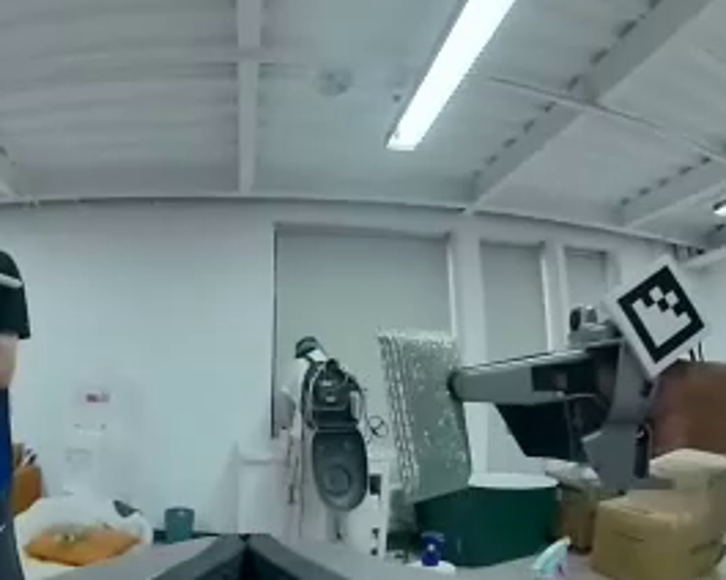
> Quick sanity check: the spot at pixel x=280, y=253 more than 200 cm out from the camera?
Yes.
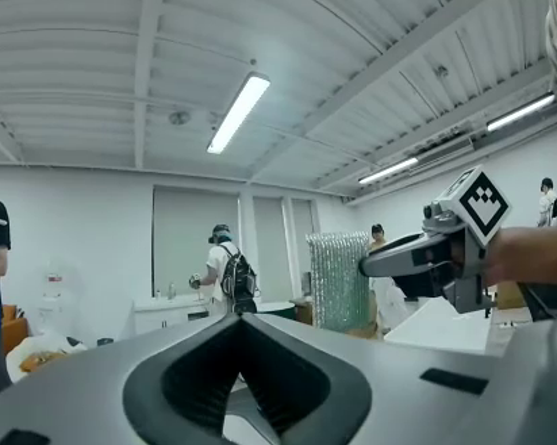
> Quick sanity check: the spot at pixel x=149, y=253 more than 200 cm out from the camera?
Yes.
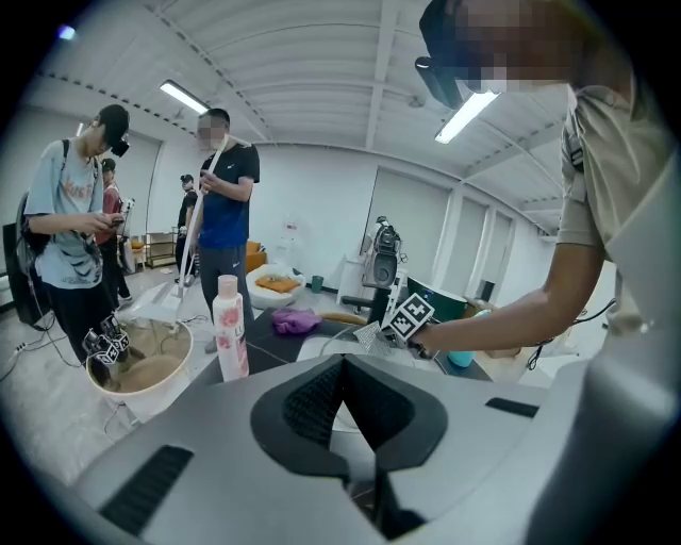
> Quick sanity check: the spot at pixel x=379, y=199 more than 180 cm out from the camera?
Yes.
